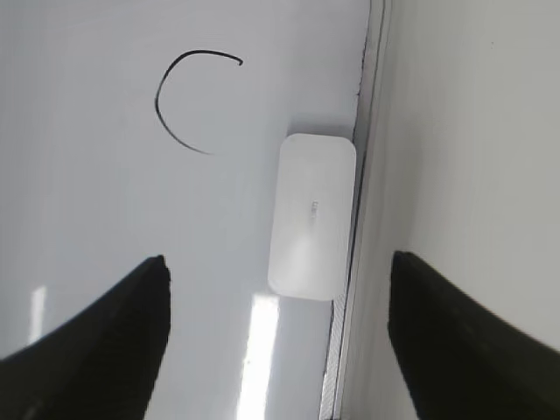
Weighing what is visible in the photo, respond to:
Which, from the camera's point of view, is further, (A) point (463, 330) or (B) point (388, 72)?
(B) point (388, 72)

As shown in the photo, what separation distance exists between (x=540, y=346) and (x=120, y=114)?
0.376 meters

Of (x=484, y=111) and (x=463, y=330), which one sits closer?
(x=463, y=330)

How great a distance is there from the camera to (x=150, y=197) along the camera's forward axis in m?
0.381

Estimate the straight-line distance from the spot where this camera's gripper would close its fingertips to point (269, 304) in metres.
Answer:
0.255

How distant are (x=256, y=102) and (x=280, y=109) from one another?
22 mm

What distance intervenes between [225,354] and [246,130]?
0.637ft

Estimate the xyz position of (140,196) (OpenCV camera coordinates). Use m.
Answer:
(-0.125, 0.002, 0.381)

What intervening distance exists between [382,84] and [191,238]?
0.703ft

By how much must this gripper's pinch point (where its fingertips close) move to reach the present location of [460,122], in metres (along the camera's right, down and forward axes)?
(0.132, -0.078, 0.196)

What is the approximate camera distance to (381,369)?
364 mm

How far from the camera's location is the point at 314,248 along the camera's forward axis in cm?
36.1

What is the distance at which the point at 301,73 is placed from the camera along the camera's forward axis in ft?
1.228

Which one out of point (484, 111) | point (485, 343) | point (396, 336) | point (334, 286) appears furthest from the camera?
point (334, 286)

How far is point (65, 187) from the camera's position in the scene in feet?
1.270

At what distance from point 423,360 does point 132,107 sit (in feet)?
1.151

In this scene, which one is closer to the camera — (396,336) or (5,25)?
(396,336)

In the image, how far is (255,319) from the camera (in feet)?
1.206

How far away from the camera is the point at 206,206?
0.377 m

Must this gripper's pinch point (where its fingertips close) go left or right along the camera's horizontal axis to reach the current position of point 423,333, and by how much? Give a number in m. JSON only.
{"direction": "right", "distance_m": 0.033}

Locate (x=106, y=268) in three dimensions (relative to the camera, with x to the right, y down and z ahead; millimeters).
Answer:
(-155, 65, 381)

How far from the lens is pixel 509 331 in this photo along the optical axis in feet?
0.267

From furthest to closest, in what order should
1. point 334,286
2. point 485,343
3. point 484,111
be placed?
point 334,286, point 484,111, point 485,343

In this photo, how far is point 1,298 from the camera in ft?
1.273

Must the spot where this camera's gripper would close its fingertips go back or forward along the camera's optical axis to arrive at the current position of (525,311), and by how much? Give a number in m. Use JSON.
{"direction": "forward", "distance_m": 0.105}

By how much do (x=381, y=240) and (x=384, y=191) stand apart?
42 mm

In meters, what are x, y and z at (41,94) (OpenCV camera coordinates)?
(-0.217, -0.090, 0.392)
